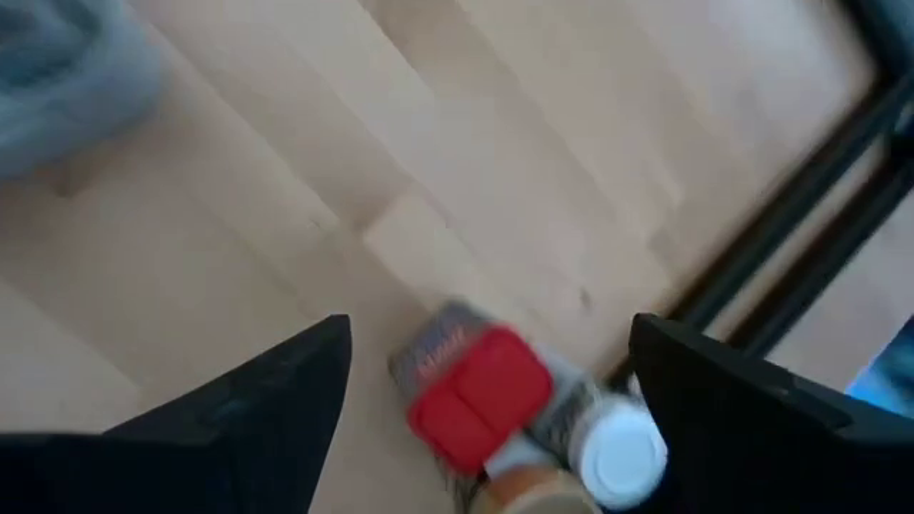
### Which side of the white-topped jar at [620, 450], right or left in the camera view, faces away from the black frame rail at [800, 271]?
left

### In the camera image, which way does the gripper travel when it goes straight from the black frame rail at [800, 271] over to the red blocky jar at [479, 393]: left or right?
left

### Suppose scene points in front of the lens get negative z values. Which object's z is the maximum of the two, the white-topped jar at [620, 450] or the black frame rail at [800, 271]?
the white-topped jar

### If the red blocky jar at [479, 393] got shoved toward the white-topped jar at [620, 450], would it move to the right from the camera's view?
yes

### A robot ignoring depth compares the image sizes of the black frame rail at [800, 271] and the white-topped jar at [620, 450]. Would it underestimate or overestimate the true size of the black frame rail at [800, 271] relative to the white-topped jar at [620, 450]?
underestimate

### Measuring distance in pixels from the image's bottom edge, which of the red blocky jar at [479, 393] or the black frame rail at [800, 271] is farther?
the black frame rail

